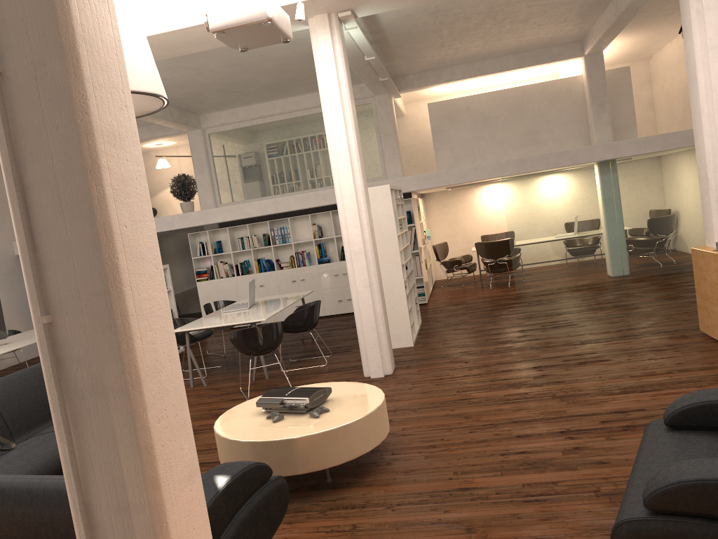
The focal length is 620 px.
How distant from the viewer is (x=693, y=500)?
296 cm

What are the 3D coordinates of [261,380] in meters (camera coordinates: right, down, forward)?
(-1.51, 1.72, 9.61)

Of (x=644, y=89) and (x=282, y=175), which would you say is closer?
(x=282, y=175)

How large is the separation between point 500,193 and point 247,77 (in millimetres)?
8792

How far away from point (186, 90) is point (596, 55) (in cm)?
890

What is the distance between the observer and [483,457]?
18.1 feet

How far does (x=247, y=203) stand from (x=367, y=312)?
6794 millimetres

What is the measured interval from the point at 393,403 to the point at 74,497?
5.24 m

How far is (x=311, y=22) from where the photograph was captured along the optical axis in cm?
840

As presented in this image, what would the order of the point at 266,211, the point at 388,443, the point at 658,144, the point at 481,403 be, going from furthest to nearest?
the point at 266,211 → the point at 658,144 → the point at 481,403 → the point at 388,443

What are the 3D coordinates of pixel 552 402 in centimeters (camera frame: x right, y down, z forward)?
(206, 141, 662)

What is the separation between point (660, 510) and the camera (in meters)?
3.05

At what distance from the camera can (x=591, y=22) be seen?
12314mm

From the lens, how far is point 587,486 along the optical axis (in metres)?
4.69

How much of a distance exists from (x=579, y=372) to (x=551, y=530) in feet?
12.0

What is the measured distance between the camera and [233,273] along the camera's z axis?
49.9 feet

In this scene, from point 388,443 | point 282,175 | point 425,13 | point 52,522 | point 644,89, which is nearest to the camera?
point 52,522

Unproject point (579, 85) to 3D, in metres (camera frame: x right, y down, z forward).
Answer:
(5.10, -4.26, 14.38)

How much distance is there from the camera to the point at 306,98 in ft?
48.9

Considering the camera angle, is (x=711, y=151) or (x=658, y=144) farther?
(x=658, y=144)

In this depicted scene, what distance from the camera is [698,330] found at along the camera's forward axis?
28.2ft

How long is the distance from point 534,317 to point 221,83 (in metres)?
7.64

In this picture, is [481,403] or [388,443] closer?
[388,443]
